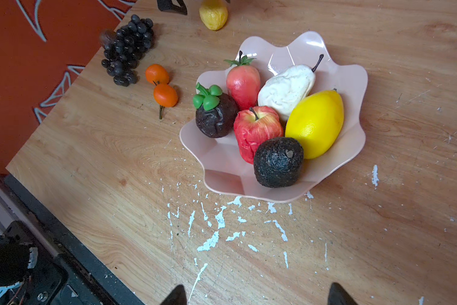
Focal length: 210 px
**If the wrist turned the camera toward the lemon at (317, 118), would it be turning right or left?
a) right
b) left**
a) right

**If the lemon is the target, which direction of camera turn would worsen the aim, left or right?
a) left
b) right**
a) left

